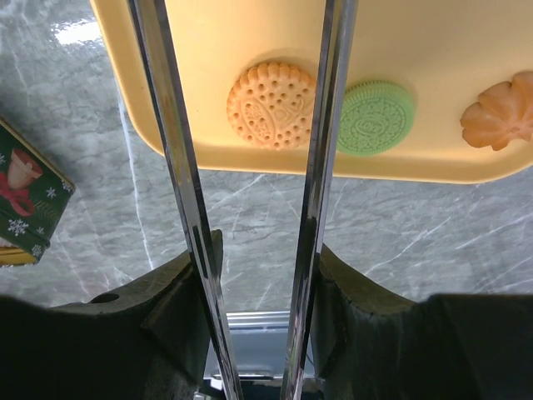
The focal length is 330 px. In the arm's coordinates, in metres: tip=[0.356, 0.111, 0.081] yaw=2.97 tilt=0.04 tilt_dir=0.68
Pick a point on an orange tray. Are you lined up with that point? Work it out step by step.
Orange tray: pixel (446, 50)
Spot straight below the gripper: (266, 148)
Gap right in the image ~ 0.080 m
Gap up in the image ~ 0.056 m
Image right, in the arm's axes = (cos(yaw), sin(yaw)) = (cos(2.97), sin(2.97)) = (-0.985, 0.171)
Image up, in the arm's axes = (-sin(yaw), cos(yaw)) = (-0.171, -0.985)
Move = gap right * image right + gap up * image up = 0.080 * (-0.985, 0.171) + 0.056 * (-0.171, -0.985) = (-0.088, -0.041) m
Goal = tip + move = (0.356, 0.111) + (-0.088, -0.041) = (0.268, 0.070) m
Distance to move = sqrt((-0.088)**2 + (-0.041)**2) = 0.097 m
Lined up (within 0.02 m)? 0.097 >= 0.02, so no
